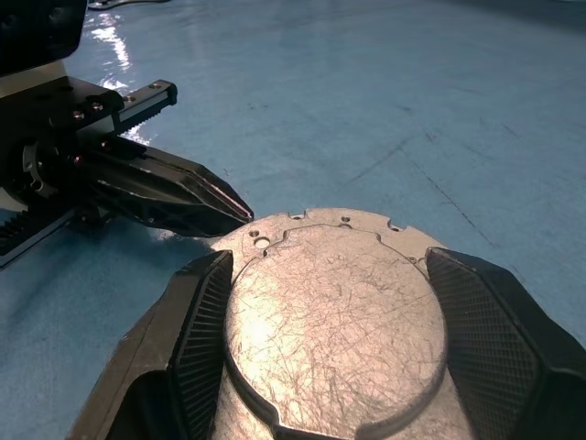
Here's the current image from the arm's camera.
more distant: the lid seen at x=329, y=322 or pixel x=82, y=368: pixel x=82, y=368
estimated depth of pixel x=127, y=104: 0.16 m
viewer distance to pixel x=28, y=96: 0.13 m
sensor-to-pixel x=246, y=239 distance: 0.12 m
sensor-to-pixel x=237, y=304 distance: 0.09 m
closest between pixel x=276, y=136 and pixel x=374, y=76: pixel x=276, y=136
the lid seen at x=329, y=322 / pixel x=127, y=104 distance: 0.13 m
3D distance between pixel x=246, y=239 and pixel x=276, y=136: 0.15 m
